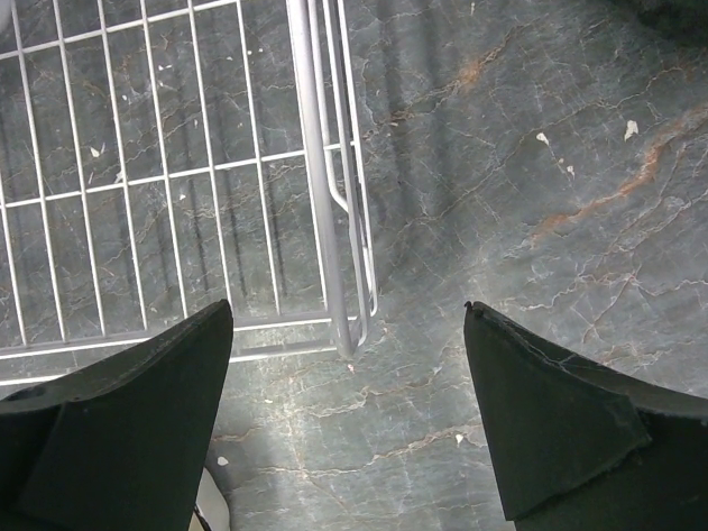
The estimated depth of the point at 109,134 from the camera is 28.9 cm.
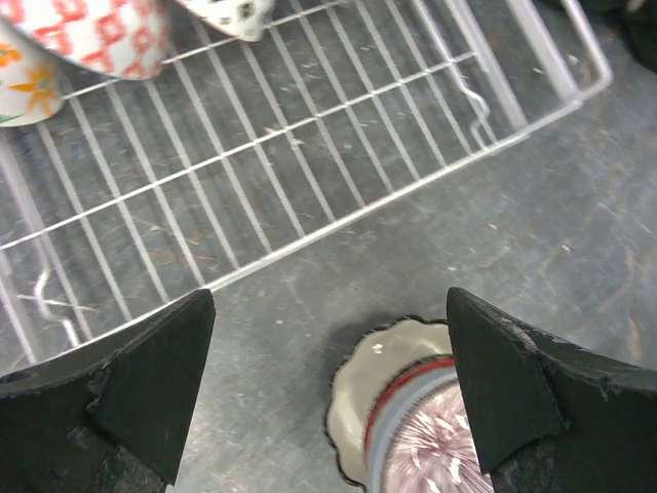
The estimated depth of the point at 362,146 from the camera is 36.5 cm.
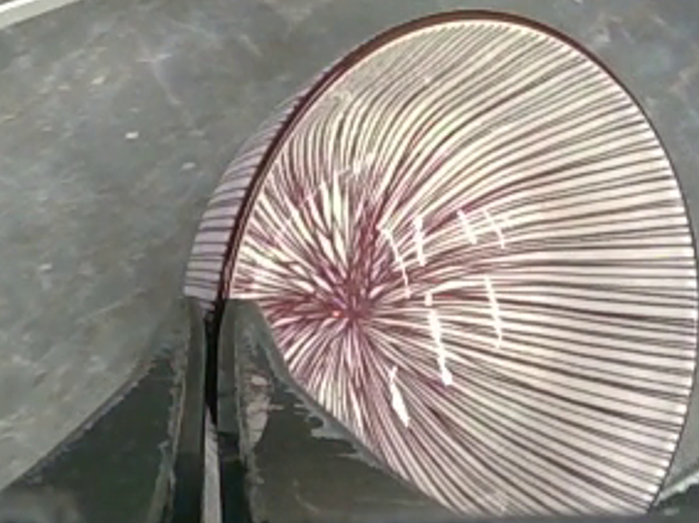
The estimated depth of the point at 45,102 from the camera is 37.4 cm.
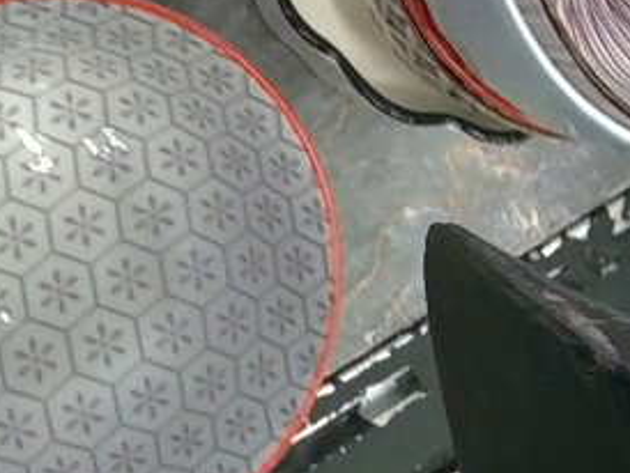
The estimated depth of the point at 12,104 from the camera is 20.0 cm.
